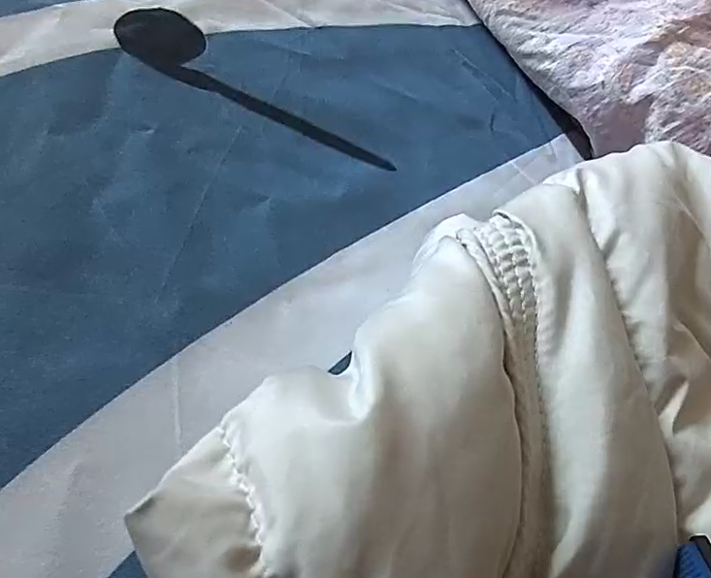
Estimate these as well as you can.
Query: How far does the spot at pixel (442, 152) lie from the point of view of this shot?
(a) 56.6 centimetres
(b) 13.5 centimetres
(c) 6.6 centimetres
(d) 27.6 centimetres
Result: (d)
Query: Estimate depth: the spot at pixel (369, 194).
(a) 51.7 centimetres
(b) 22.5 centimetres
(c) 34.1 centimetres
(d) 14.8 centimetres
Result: (b)
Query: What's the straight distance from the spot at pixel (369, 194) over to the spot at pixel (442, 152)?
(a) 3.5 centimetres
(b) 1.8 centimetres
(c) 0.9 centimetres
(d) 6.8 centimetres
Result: (d)
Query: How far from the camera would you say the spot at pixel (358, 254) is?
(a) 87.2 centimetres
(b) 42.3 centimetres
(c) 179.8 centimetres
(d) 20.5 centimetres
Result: (d)
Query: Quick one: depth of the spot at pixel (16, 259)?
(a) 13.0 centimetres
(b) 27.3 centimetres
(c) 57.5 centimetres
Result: (a)
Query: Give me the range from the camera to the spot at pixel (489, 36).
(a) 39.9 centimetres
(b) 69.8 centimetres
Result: (a)
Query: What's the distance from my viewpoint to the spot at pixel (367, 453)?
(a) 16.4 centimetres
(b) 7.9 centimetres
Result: (b)
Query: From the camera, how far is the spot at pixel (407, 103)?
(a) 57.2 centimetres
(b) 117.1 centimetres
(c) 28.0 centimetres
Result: (c)
